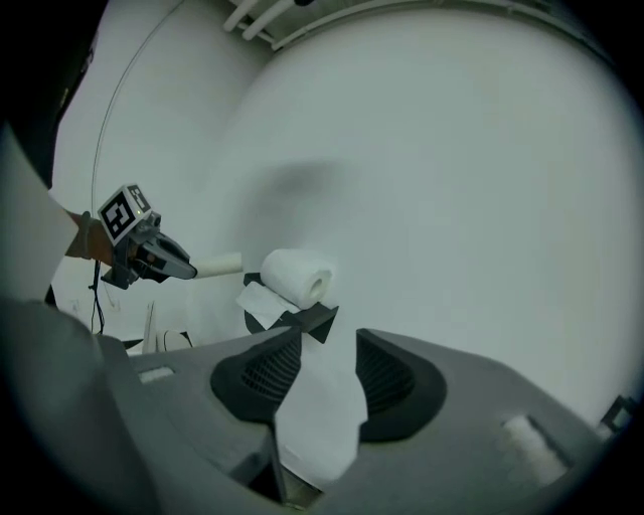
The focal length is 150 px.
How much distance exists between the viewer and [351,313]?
261mm

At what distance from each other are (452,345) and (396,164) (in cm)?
31.3

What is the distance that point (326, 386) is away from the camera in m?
0.27

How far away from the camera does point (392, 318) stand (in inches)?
8.79

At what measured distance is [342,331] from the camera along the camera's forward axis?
0.875ft

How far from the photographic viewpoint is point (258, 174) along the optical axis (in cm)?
45.2

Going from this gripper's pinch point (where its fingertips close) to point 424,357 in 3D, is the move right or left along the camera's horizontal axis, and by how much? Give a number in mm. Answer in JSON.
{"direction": "right", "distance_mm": 58}

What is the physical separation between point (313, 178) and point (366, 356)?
345 millimetres

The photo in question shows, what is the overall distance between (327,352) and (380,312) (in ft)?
0.47

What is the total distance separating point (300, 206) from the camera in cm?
34.1

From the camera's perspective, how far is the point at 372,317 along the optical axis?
9.48 inches

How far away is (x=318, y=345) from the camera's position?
290 millimetres

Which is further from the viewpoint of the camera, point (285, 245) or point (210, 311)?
point (210, 311)

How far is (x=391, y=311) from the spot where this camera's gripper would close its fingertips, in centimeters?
17.2

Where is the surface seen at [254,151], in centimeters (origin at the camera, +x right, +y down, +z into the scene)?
(-26.8, -40.1, 49.3)

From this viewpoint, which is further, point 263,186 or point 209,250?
point 209,250

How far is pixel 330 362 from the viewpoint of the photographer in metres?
0.28

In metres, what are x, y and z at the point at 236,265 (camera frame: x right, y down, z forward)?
(-0.169, 0.020, 0.273)

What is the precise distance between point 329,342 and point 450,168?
383 millimetres

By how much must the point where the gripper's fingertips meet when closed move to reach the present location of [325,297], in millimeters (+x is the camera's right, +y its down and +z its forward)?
(11, 29, 181)

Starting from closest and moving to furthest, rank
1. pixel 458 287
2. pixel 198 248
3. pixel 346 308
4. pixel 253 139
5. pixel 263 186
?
pixel 458 287
pixel 346 308
pixel 263 186
pixel 253 139
pixel 198 248

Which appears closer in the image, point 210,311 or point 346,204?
point 346,204

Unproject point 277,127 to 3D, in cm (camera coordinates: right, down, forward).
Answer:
(-16.4, -45.2, 43.3)

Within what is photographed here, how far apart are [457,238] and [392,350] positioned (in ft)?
0.68

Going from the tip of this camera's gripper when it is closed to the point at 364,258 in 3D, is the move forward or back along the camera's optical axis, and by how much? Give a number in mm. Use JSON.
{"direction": "forward", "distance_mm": 149}

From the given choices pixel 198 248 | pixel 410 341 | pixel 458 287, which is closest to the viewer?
pixel 410 341

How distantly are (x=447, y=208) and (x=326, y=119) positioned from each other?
36.3cm
